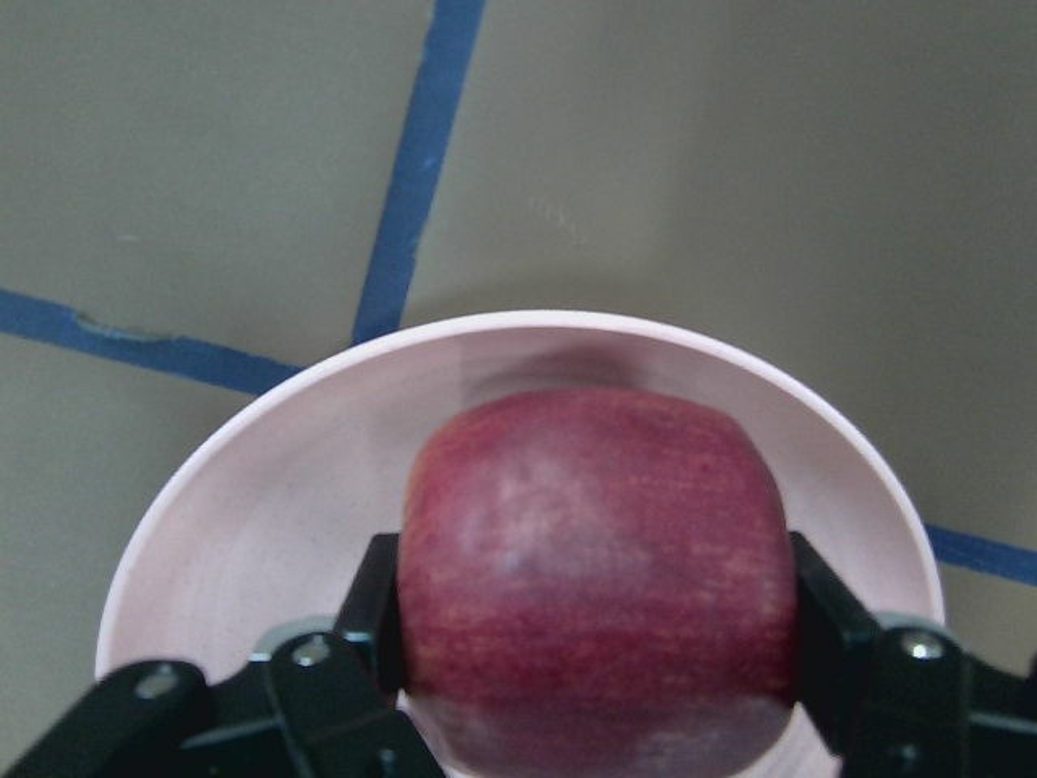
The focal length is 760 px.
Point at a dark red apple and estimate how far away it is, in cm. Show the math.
Position in the image: (600, 576)
Opposite edges: (399, 582), (793, 582)
Apparent span = 793 - 399 = 394 px
True span: about 6.6 cm
Distance from the camera = focal length * true span / apparent span = 760 * 6.6 / 394 = 12.7 cm
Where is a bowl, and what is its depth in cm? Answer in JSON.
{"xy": [250, 543], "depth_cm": 17.6}
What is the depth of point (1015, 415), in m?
0.20
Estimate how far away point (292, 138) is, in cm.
16.0
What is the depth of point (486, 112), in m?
0.16
